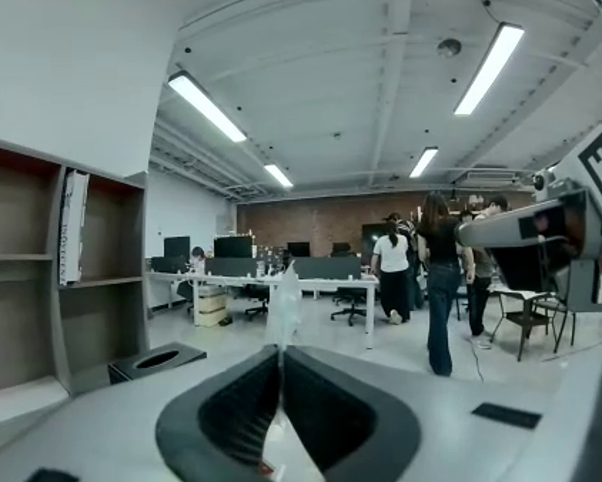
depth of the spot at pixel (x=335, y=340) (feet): 8.2
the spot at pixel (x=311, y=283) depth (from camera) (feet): 7.8
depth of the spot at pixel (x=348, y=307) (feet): 13.3
